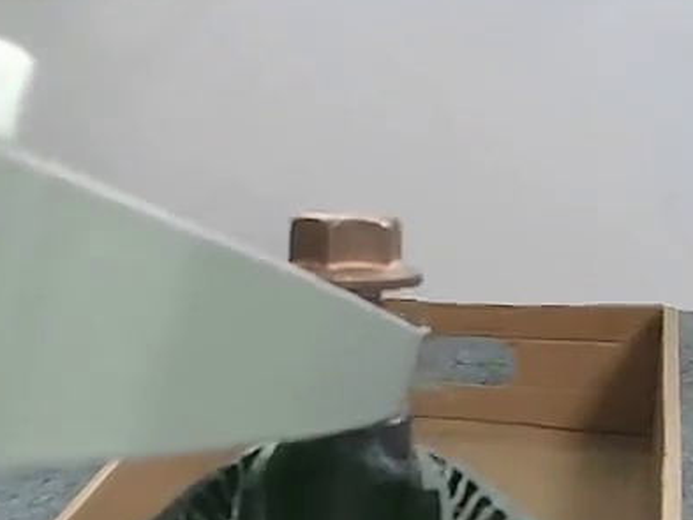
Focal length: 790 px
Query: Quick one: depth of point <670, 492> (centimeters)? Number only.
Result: 22.3
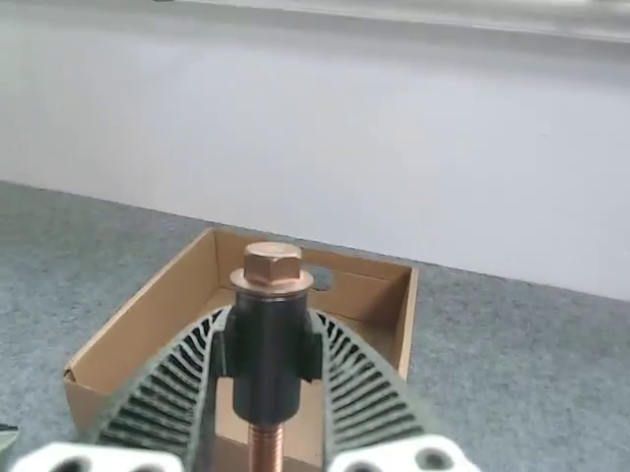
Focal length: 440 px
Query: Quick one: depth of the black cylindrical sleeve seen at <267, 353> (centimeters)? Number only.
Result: 11.1
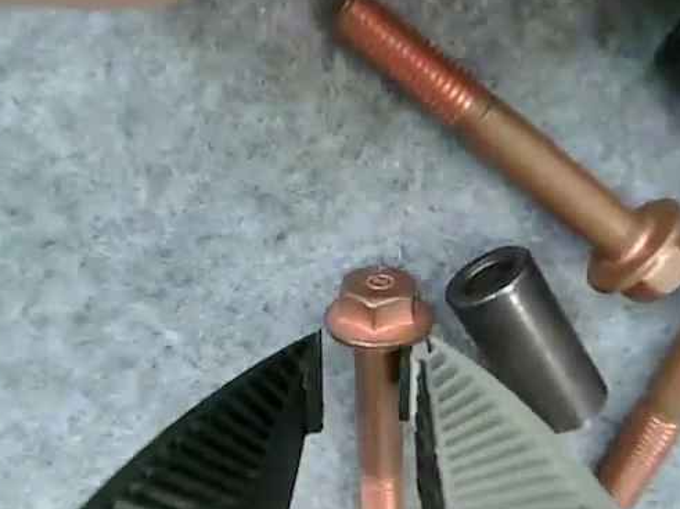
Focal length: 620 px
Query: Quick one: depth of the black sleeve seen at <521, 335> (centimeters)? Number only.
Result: 11.5
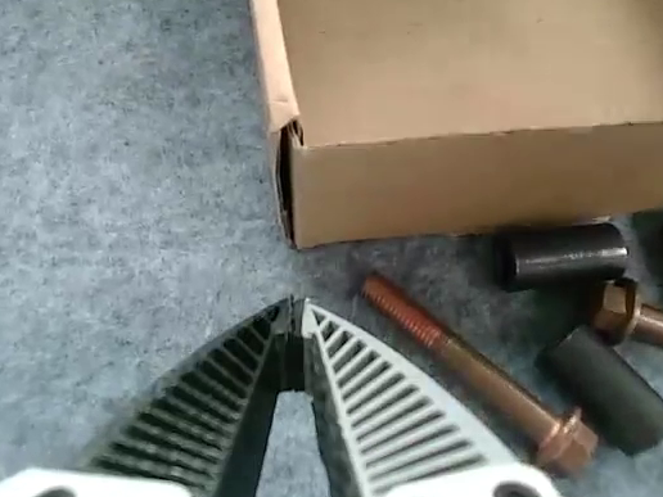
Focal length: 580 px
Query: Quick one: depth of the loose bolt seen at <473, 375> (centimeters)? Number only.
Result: 16.1
